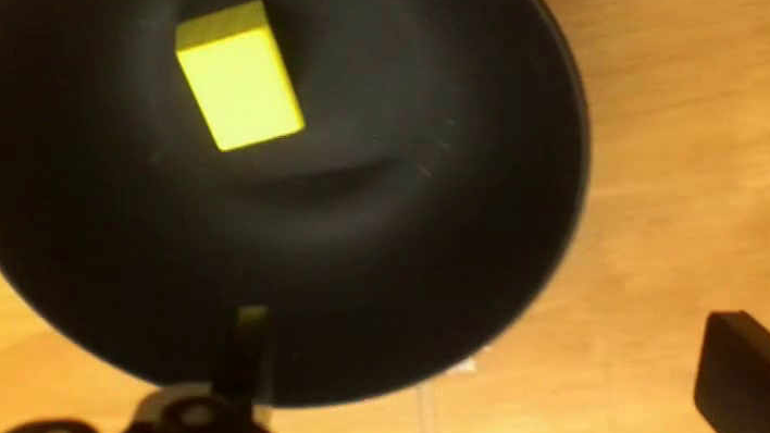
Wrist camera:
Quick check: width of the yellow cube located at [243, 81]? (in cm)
Roughly 2.9 cm.

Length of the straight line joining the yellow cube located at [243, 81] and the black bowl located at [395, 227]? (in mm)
Roughly 83 mm.

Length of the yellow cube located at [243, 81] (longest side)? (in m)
Roughly 0.042 m.

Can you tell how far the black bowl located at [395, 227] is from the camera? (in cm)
Roughly 29.0 cm.

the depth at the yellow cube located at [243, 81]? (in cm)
Roughly 23.9 cm.

